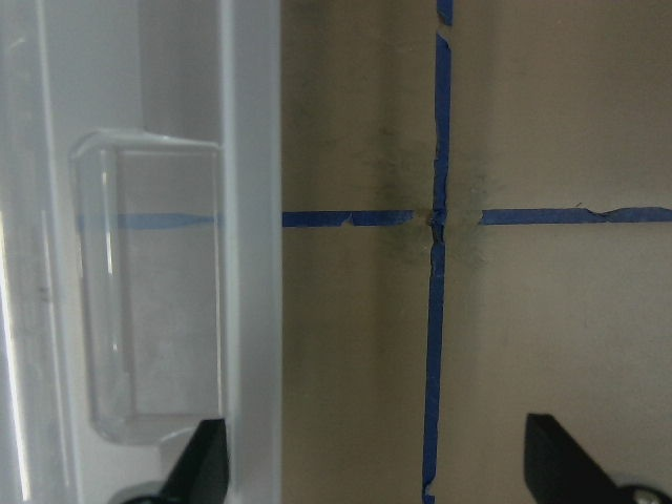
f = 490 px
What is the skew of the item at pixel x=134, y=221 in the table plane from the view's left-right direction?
0°

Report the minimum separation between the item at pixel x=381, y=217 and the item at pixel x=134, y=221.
44 mm

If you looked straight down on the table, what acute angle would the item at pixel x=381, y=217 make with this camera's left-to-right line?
1°

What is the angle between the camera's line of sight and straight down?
11°

